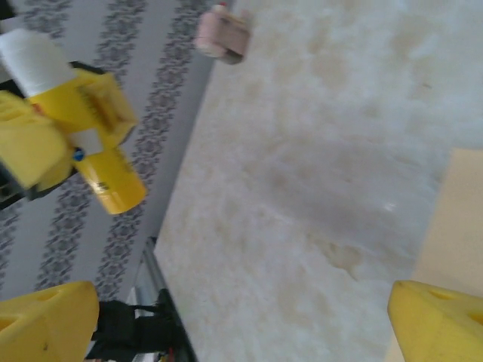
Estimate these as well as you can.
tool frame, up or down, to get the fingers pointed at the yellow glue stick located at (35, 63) Shift up.
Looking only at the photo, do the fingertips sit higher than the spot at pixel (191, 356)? Yes.
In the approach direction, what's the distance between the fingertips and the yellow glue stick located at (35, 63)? Close to 6.9 cm.
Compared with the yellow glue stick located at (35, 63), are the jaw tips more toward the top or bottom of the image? The jaw tips are nearer the bottom of the image than the yellow glue stick located at (35, 63).
